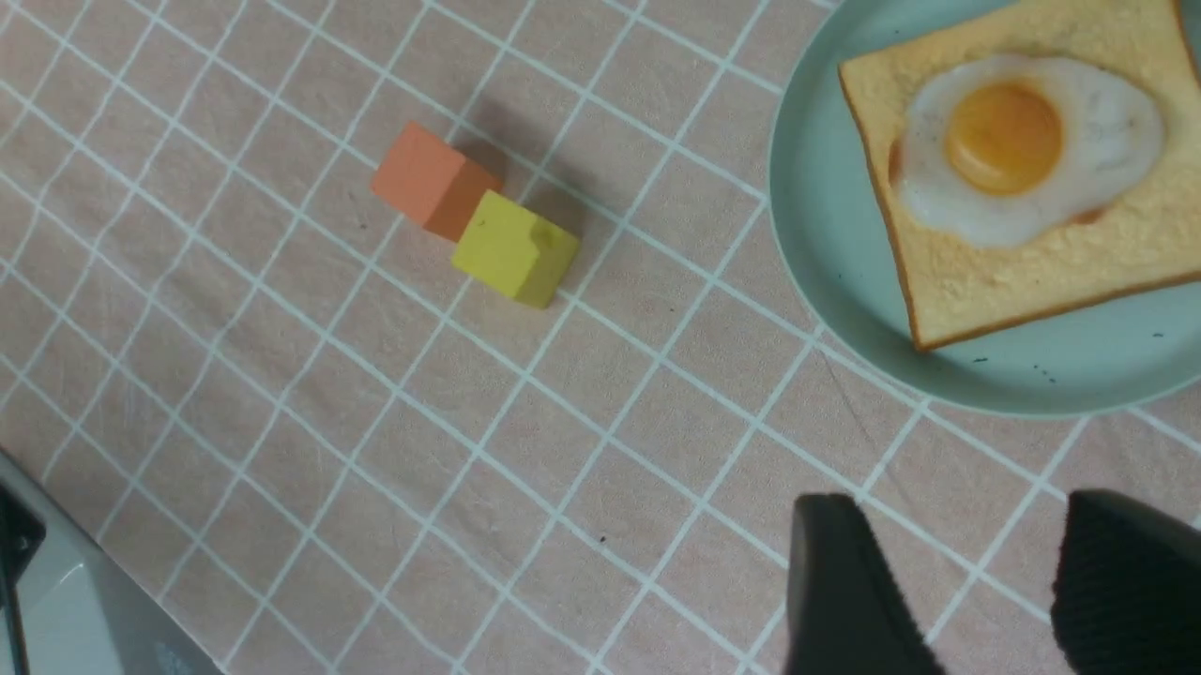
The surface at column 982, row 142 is 2.6 centimetres above the table.
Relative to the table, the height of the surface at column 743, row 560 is 0.0 centimetres.
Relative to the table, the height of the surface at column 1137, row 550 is 22.4 centimetres.
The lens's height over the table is 34.6 centimetres.
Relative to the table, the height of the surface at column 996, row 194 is 2.1 centimetres.
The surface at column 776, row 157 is 1.6 centimetres above the table.
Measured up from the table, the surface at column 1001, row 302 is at 1.9 centimetres.
